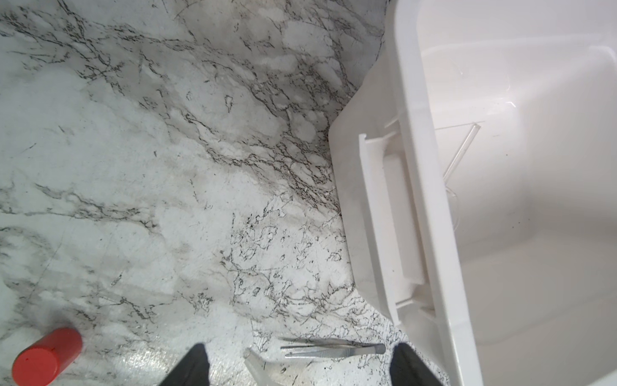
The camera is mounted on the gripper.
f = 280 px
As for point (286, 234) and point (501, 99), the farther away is point (501, 99).
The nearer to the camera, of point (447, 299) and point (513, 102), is point (447, 299).
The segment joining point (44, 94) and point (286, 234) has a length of 0.246 m.
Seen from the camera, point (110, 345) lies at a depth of 0.240 m.
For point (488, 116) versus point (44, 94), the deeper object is point (488, 116).
